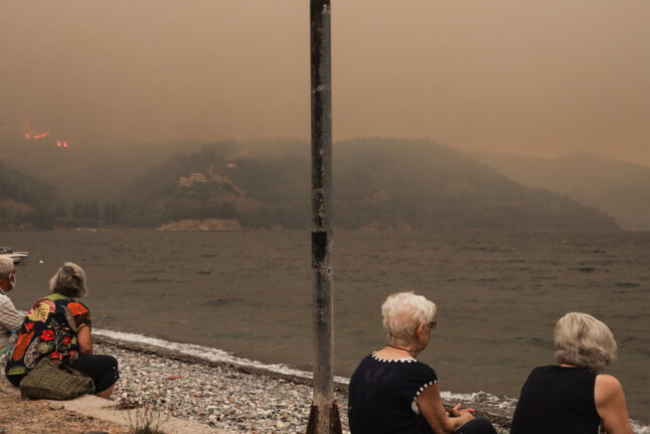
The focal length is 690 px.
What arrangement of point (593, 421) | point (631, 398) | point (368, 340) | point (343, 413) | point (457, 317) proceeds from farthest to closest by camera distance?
1. point (457, 317)
2. point (368, 340)
3. point (631, 398)
4. point (343, 413)
5. point (593, 421)

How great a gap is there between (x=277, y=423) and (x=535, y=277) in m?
58.4

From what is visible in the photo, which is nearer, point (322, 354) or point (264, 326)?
point (322, 354)

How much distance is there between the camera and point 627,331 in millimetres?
30880

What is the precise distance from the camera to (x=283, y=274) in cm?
6339

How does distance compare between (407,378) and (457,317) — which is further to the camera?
(457,317)

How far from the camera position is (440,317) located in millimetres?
32247

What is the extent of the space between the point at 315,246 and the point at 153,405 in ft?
20.7

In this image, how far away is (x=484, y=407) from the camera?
45.7ft

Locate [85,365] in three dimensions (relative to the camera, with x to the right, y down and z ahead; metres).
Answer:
(-2.60, 1.60, 7.48)

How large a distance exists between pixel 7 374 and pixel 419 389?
5155 millimetres

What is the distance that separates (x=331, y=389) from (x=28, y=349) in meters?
3.71

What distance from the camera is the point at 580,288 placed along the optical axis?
5494cm

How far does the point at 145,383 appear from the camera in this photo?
44.2 feet

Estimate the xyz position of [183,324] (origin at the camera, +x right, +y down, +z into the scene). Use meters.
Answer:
(-5.39, 4.10, 26.36)

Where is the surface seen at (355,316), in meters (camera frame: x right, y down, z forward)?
(1.41, 4.60, 32.04)

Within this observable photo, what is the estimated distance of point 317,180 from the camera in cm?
551

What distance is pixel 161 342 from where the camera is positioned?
21.5 metres

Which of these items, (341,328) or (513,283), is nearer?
(341,328)

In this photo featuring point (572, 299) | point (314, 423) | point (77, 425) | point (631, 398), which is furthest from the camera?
point (572, 299)

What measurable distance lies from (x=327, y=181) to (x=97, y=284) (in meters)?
43.5

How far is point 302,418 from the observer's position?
35.5ft

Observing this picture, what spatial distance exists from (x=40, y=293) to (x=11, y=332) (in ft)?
107
